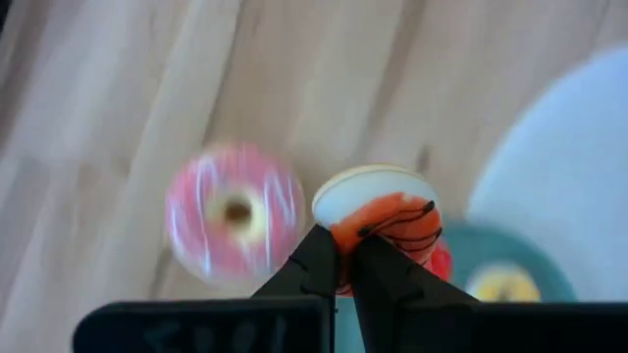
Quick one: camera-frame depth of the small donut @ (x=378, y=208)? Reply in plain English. The small donut @ (x=378, y=208) is at a depth of 0.091 meters.
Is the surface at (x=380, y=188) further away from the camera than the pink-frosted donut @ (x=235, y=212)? Nope.
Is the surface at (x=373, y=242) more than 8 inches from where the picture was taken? Nope.
